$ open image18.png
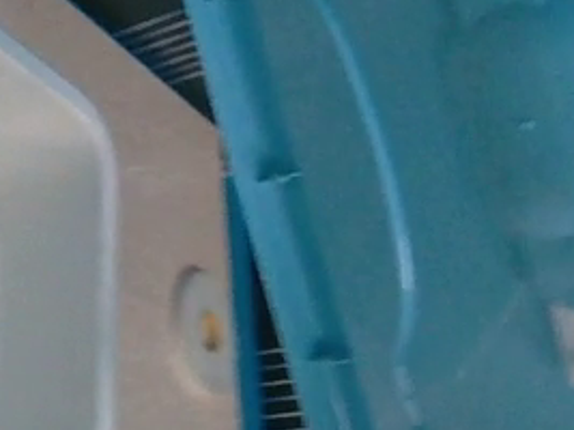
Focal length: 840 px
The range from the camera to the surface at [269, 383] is 97 cm.
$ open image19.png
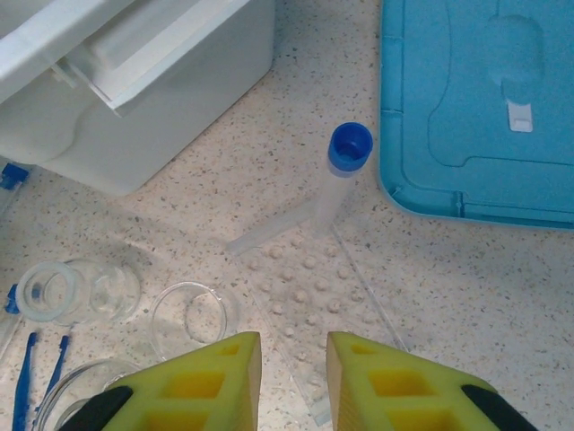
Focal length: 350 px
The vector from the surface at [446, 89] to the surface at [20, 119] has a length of 31 cm.
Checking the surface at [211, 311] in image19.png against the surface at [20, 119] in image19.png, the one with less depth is the surface at [20, 119] in image19.png.
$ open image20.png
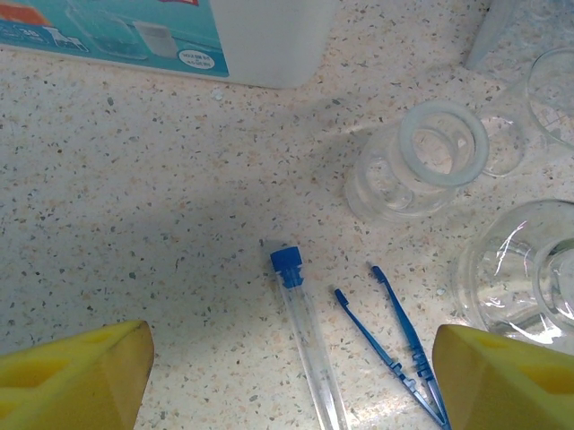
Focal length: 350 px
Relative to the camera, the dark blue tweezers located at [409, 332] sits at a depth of 18 cm.
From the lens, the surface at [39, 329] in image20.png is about 18 cm away.
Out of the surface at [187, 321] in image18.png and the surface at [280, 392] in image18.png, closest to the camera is the surface at [187, 321] in image18.png.
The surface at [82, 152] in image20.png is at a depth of 20 cm.
